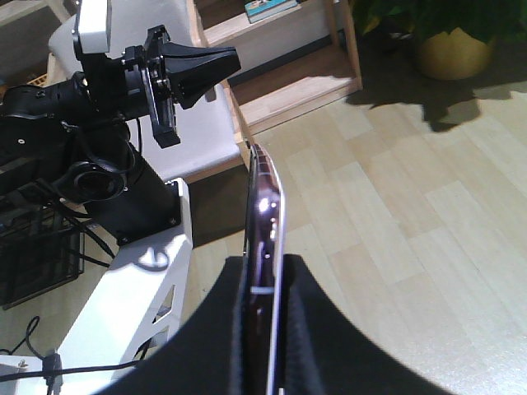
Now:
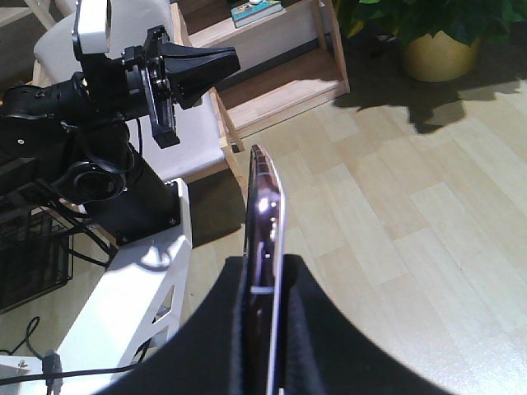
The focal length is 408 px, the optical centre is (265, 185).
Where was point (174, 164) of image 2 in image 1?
[188, 160]
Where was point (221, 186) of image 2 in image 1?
[232, 182]
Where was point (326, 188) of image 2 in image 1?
[339, 186]
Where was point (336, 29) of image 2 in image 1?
[350, 25]
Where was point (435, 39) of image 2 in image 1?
[451, 36]
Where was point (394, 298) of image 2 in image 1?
[409, 297]
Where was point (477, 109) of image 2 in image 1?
[493, 107]
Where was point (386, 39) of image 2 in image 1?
[399, 37]
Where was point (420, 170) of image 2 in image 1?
[435, 169]
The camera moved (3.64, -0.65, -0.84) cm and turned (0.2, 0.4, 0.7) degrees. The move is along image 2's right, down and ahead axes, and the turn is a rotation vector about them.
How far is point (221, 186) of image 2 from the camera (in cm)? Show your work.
Match in image 1: (232, 182)
Lens distortion: small
Without the rotation = (232, 182) rotated by (-0.2, -0.4, -0.7) degrees = (229, 184)
Shift in x = 229 - 221 = 8 px, too small to triangulate
Depth by eye ≈ 172.0 cm
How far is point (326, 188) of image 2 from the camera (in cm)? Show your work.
Match in image 1: (339, 186)
Lens distortion: small
Without the rotation = (339, 186) rotated by (-0.2, -0.4, -0.7) degrees = (336, 187)
Shift in x = 336 - 326 = 10 px
Pixels from centre = 336 - 265 = 71 px
Depth = (focal length * move right - pixels from centre * move ahead) / shift = (408 * 3.64 - 71 * (-0.84)) / 10 = (1485.12 - (-59.64)) / 10 = 1544.76 / 10 = 154.5 cm
